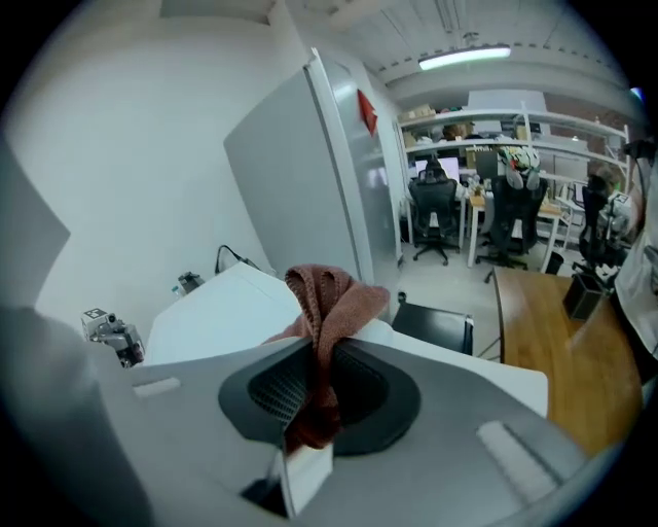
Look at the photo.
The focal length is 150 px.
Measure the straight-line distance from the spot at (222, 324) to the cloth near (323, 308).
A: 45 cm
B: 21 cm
B
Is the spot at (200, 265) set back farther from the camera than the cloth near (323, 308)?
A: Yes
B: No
A
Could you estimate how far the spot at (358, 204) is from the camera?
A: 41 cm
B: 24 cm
A
